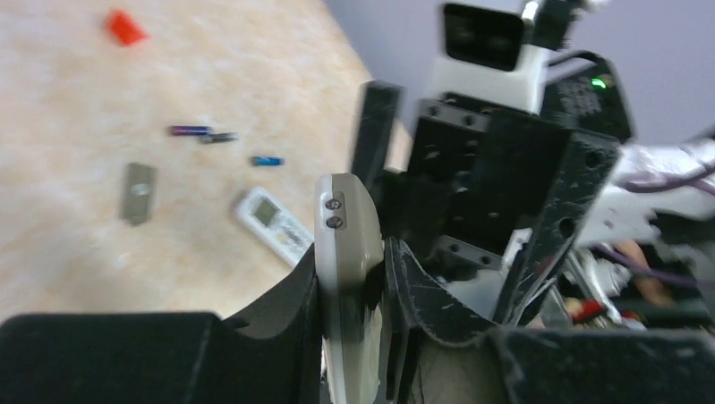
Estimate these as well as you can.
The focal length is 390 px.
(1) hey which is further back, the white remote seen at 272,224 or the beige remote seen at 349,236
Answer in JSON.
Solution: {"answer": "white remote"}
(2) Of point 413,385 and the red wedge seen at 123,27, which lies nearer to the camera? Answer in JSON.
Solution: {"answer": "point 413,385"}
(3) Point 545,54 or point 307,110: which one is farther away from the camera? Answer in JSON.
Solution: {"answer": "point 307,110"}
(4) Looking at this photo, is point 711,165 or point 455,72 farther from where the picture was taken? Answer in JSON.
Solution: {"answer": "point 711,165"}
